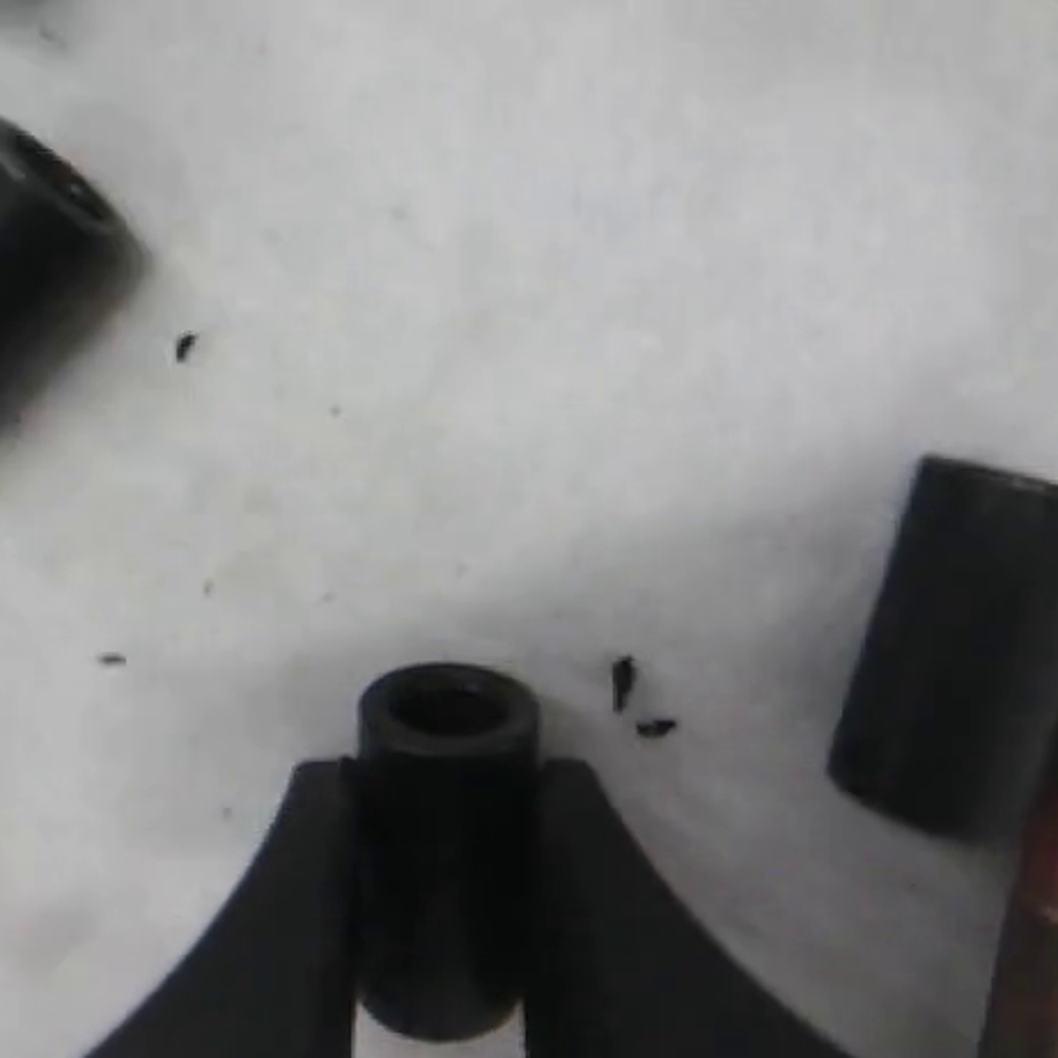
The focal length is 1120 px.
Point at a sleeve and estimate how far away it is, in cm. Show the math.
Location: (448, 882)
Opposite edges: (436, 1041), (450, 665)
Span in the image = sqrt((450 - 436)^2 + (1041 - 665)^2) = 376 px
Physical span ≈ 3.5 cm
Depth = focal length * physical span / span in the image = 1120 * 3.5 / 376 = 10.4 cm
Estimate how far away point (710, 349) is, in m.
0.109
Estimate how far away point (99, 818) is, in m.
0.124
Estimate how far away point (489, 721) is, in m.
0.109
